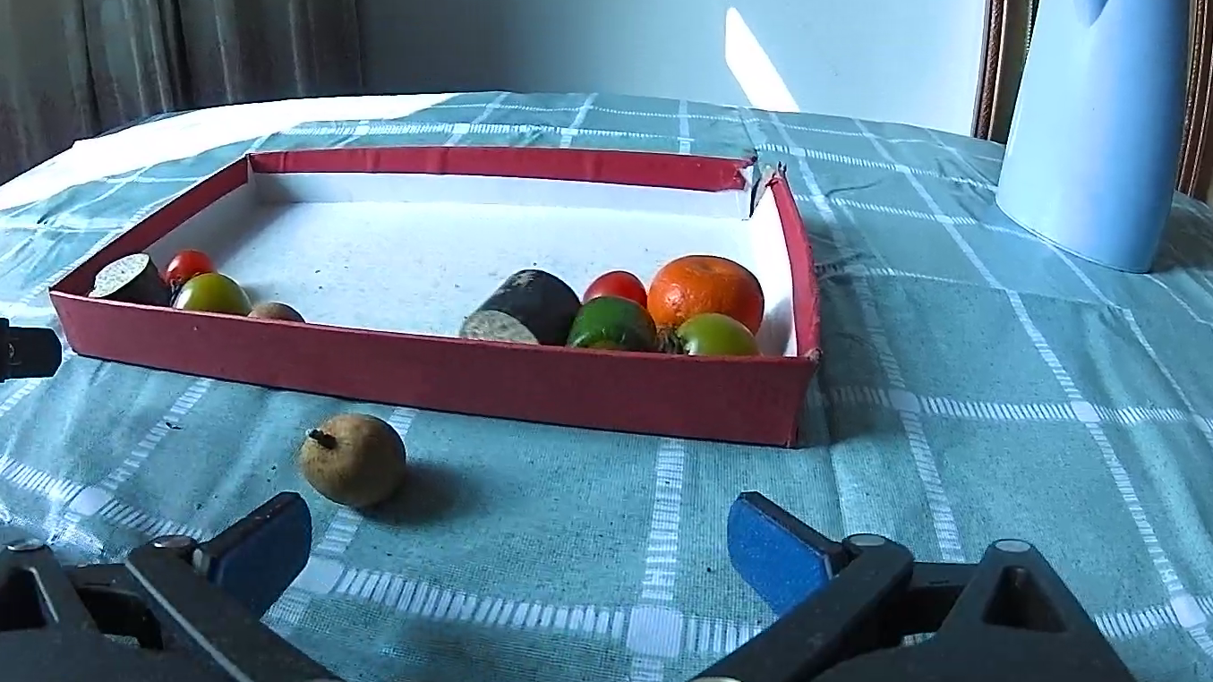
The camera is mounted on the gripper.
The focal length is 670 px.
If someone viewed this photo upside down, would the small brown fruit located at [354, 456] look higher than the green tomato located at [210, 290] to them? yes
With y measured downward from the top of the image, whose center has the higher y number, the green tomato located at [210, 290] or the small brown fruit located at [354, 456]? the small brown fruit
